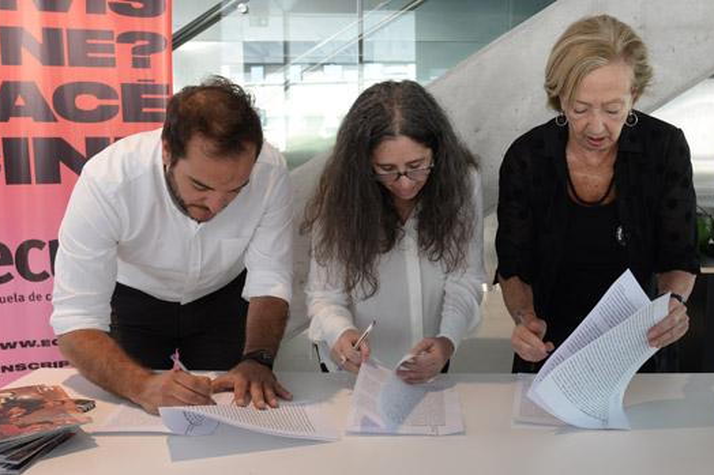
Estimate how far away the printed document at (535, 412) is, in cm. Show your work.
Edges: (532, 375), (532, 425)
Real span ≈ 10.1 cm
Span in pixels = 425 - 375 = 50 px
Focal length ≈ 710 px
Depth = focal length * real span / span in pixels = 710 * 10.1 / 50 = 143.4 cm
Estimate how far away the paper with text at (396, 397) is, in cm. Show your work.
Edges: (349, 406), (461, 408)
Real span ≈ 22.7 cm
Span in pixels = sqrt((461 - 349)^2 + (408 - 406)^2) = 112 px
Depth = focal length * real span / span in pixels = 710 * 22.7 / 112 = 143.9 cm
